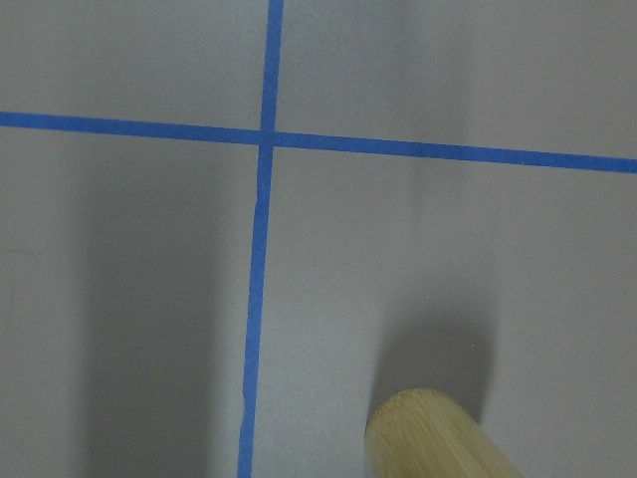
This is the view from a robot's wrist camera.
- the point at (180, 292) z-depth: 13 in
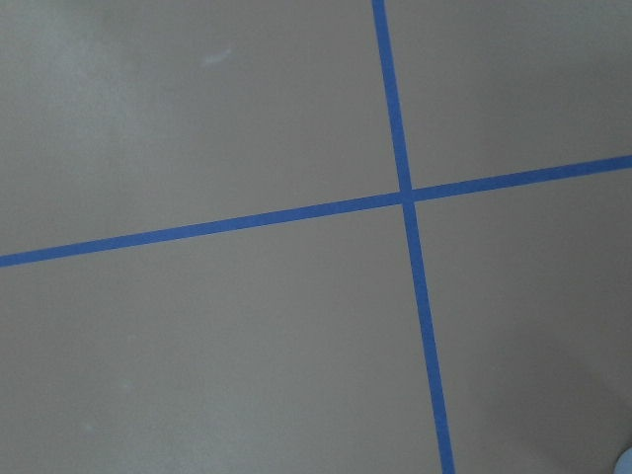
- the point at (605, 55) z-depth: 14 in
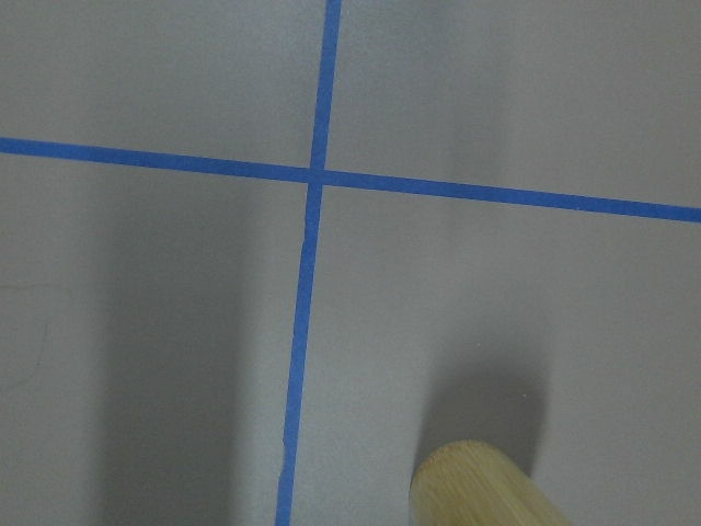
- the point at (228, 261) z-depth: 13 in
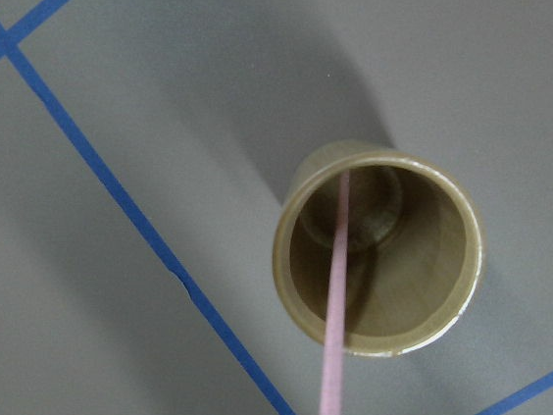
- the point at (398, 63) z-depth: 11 in
